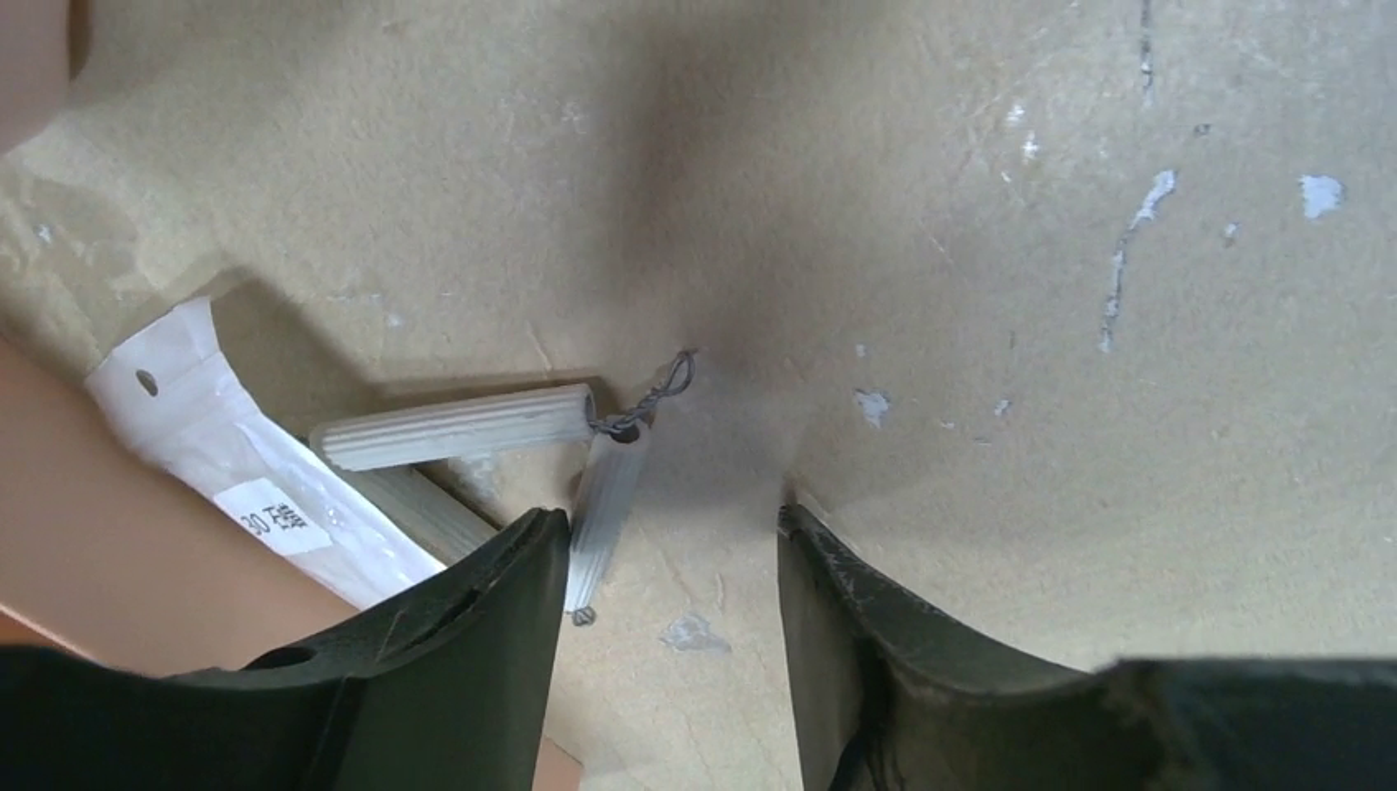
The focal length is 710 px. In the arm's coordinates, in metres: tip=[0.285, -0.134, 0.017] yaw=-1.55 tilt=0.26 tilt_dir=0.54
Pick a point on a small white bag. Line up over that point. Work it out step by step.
Small white bag: pixel (186, 419)
Where the gripper would land: (676, 502)
Offset right in the picture ≈ -0.102 m
Offset up in the picture ≈ 0.018 m
Picture right, in the arm's axes = (cos(yaw), sin(yaw)) = (cos(-1.55), sin(-1.55)) = (0.021, -1.000)
Picture up, in the arm's axes = (-sin(yaw), cos(yaw)) = (1.000, 0.021)
Move = offset right × picture right + offset up × picture up = -0.102 × (0.021, -1.000) + 0.018 × (1.000, 0.021) = (0.016, 0.102) m
New position = tip + move = (0.285, -0.134) + (0.016, 0.102) = (0.301, -0.032) m
Distance to move = √(0.016² + 0.102²) = 0.103 m
Already lined up (within 0.02 m)? 0.103 ≥ 0.02, so no
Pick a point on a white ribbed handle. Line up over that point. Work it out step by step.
White ribbed handle: pixel (478, 427)
Where the gripper would land: (676, 502)
Offset right in the picture ≈ -0.039 m
Offset up in the picture ≈ 0.021 m
Picture right, in the arm's axes = (cos(yaw), sin(yaw)) = (cos(-1.55), sin(-1.55)) = (0.021, -1.000)
Picture up, in the arm's axes = (-sin(yaw), cos(yaw)) = (1.000, 0.021)
Move = offset right × picture right + offset up × picture up = -0.039 × (0.021, -1.000) + 0.021 × (1.000, 0.021) = (0.020, 0.039) m
New position = tip + move = (0.285, -0.134) + (0.020, 0.039) = (0.305, -0.095) m
Distance to move = √(0.020² + 0.039²) = 0.044 m
Already lined up (within 0.02 m)? 0.044 ≥ 0.02, so no
